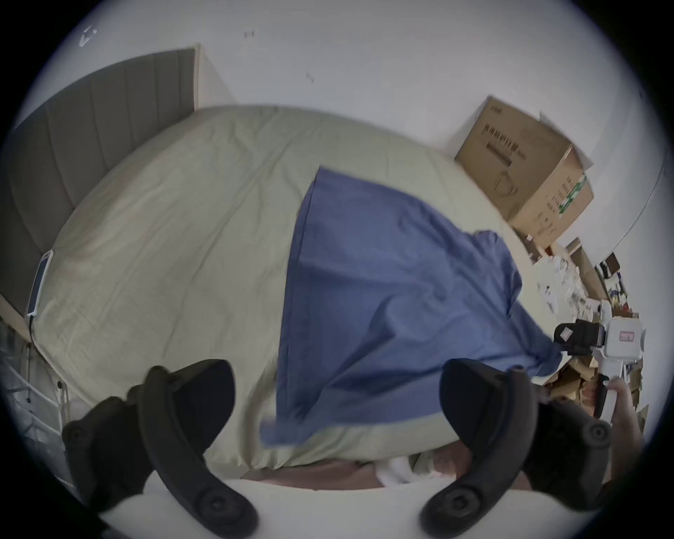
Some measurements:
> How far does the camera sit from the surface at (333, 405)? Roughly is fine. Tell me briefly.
17 cm, roughly.
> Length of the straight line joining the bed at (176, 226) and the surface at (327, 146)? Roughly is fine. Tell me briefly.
It comes to 45 cm.
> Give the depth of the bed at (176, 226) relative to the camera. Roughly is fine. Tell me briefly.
It's roughly 24 cm from the lens.
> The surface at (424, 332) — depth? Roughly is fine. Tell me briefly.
Around 25 cm.
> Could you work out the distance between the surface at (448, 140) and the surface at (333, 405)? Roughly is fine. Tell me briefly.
I get 133 cm.
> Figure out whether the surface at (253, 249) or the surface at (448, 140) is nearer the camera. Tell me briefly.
The surface at (253, 249) is closest.
